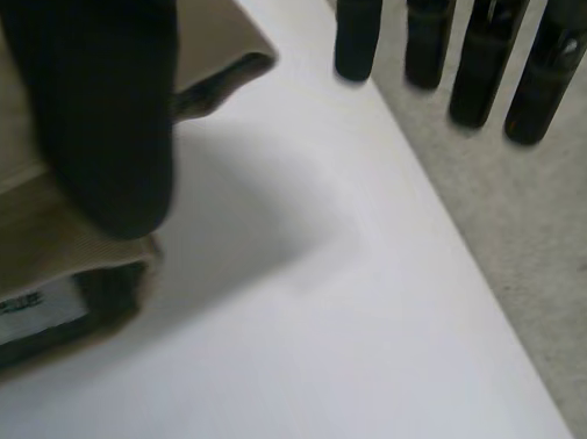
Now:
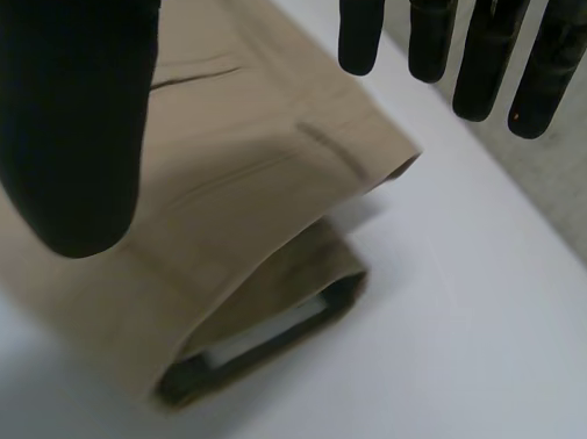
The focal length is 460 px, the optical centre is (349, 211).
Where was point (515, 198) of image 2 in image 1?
[423, 188]
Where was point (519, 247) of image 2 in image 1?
[418, 244]
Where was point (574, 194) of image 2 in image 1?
[485, 194]
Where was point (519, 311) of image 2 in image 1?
[407, 319]
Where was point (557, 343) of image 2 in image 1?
[443, 359]
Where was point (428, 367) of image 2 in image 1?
[285, 385]
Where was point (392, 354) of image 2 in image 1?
[238, 367]
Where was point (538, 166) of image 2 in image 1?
[453, 157]
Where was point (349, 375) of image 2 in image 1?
[167, 396]
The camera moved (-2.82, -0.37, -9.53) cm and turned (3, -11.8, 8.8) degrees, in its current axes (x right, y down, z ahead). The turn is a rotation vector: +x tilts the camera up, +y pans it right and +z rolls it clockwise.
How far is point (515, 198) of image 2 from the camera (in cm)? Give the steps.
Match in image 1: (423, 188)
Lens distortion: small
Corrected for the turn = (423, 188) rotated by (-3, 11.8, -8.8) degrees = (522, 192)
Disparity in x = 522 - 515 = 7 px, too small to triangulate
Depth by eye ~ 59.3 cm
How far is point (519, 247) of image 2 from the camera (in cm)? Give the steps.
Match in image 1: (418, 244)
Lens distortion: small
Corrected for the turn = (418, 244) rotated by (-3, 11.8, -8.8) degrees = (526, 252)
Disparity in x = 526 - 519 = 7 px, too small to triangulate
Depth by eye ~ 53.4 cm
